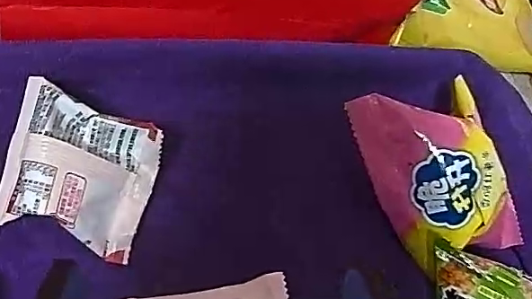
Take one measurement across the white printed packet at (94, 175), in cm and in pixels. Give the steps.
True size ≈ 6.6 cm
Opposite edges: (8, 146), (150, 195)
Size in pixels = √((150 - 8)² + (195 - 146)²) = 150 px
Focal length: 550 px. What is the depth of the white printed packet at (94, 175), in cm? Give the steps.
Distance = focal length · true size / size in pixels = 550 · 6.6 / 150 = 24.2 cm
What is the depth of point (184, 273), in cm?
24.0
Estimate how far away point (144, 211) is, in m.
0.250
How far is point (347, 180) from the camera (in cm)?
29.1
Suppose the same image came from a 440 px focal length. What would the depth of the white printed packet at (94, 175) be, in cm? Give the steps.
Distance = focal length · true size / size in pixels = 440 · 6.6 / 150 = 19.4 cm
